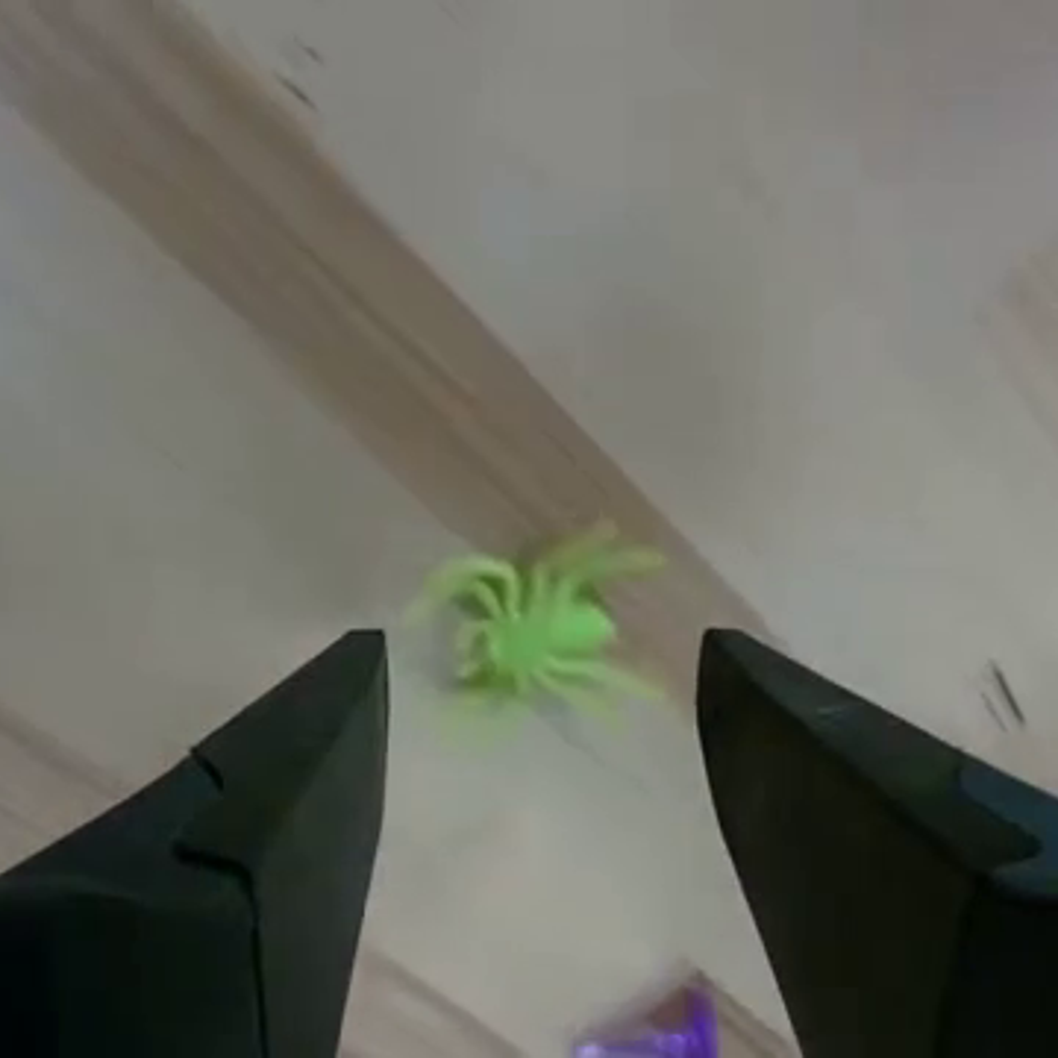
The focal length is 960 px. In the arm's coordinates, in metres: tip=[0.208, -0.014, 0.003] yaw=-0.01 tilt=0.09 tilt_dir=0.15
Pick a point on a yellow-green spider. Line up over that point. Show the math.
Yellow-green spider: pixel (536, 630)
Going straight down, the gripper lands at: (549, 630)
Offset right in the image ≈ -0.002 m
Offset up in the image ≈ 0.000 m
Image right, in the arm's axes = (cos(yaw), sin(yaw)) = (cos(-0.01), sin(-0.01)) = (1.000, -0.010)
Image up, in the arm's axes = (-sin(yaw), cos(yaw)) = (0.010, 1.000)
Move = offset right × image right + offset up × image up = -0.002 × (1.000, -0.010) + 0.000 × (0.010, 1.000) = (-0.002, 0.000) m
Target = tip + move = (0.208, -0.014) + (-0.002, 0.000) = (0.206, -0.014) m
Length of the move = √((-0.002)² + 0.000²) = 0.002 m
Lined up before the move (within 0.02 m)? 0.002 < 0.02, so yes
